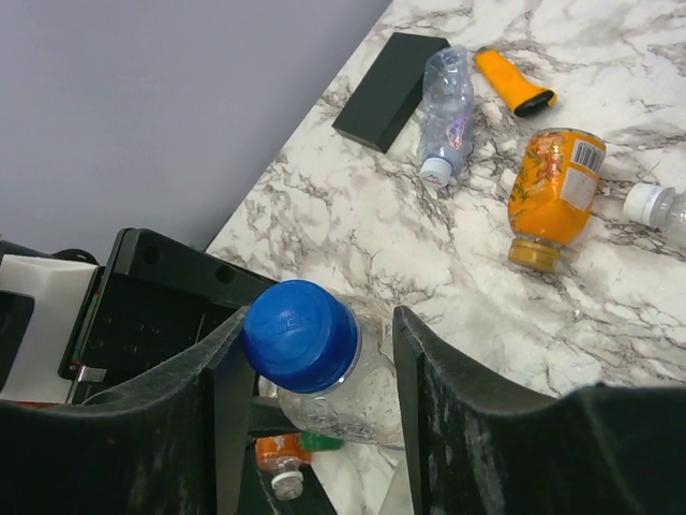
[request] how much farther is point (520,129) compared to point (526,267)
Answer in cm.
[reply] Approx. 6.8 cm
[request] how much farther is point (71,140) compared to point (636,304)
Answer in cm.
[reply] Approx. 24.3 cm
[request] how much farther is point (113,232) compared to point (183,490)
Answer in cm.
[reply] Approx. 59.8 cm
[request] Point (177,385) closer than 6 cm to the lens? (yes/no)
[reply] No
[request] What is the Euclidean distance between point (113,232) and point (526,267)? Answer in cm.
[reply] Approx. 61.3 cm
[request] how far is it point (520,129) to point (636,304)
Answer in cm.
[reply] Approx. 21.3 cm
